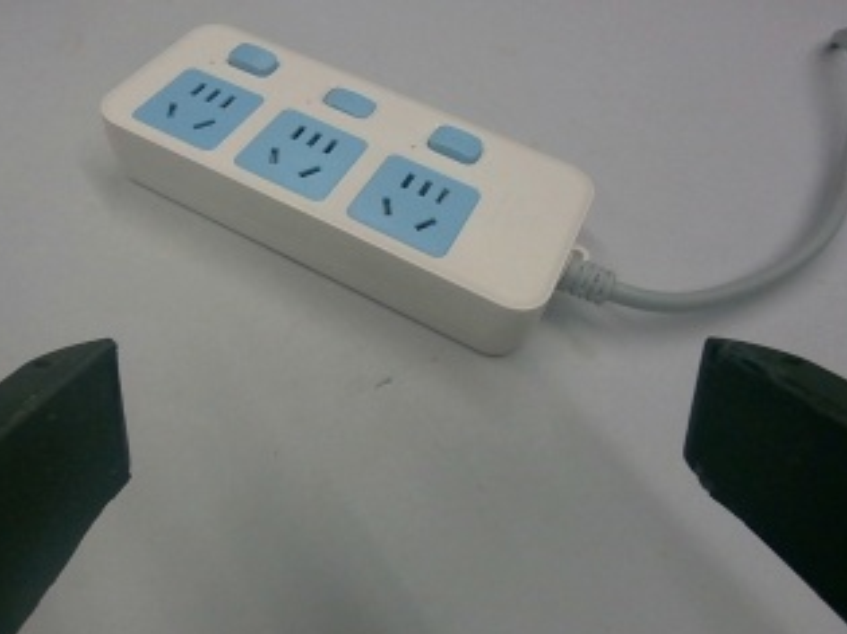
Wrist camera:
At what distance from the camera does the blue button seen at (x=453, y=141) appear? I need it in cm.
20.0 cm
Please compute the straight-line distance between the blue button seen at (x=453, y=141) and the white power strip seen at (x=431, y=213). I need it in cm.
3.4 cm
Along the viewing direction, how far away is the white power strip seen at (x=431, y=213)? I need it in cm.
18.4 cm
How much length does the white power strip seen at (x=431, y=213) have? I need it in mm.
163 mm
